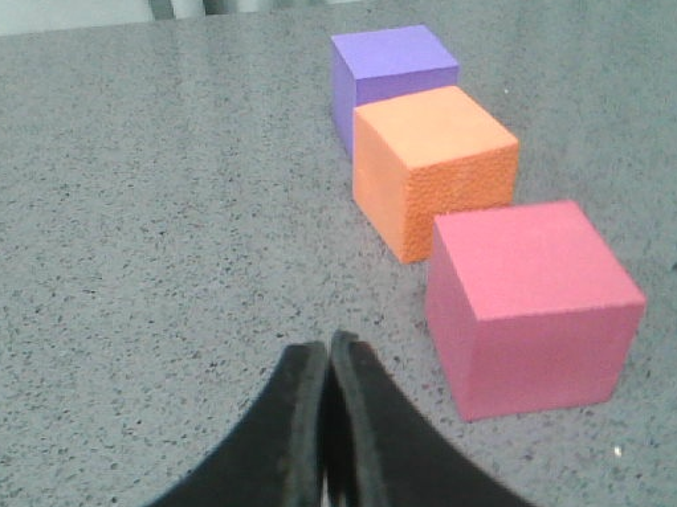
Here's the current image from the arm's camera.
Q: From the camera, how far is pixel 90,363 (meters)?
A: About 0.28m.
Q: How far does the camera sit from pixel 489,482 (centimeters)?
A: That's 7cm.
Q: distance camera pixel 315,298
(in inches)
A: It's roughly 12in from the lens.
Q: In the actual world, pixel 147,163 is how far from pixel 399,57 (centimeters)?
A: approx 17cm
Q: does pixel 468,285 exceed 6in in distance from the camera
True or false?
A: True
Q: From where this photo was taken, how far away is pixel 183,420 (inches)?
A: About 10in from the camera.
